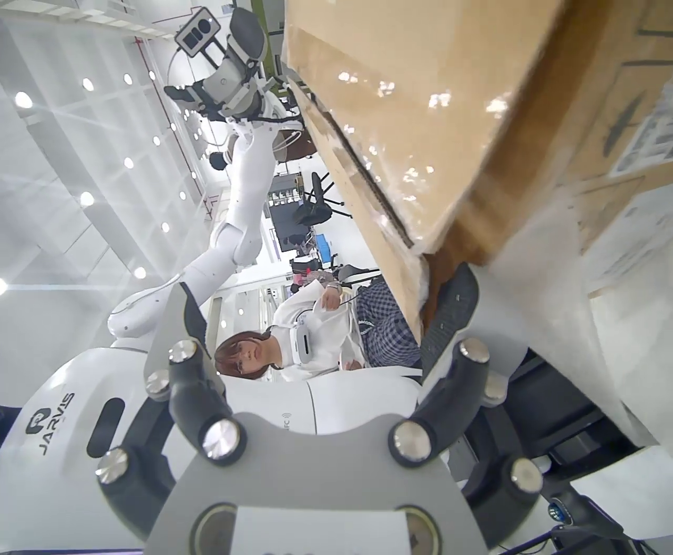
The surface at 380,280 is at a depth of 108.9 cm.
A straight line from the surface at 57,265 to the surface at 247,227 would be 475.3 cm long.
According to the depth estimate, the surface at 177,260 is 565.2 cm from the camera.
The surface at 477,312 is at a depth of 7.6 cm.
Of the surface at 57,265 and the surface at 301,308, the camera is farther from the surface at 57,265.
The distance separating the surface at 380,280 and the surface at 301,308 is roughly 38.6 cm.
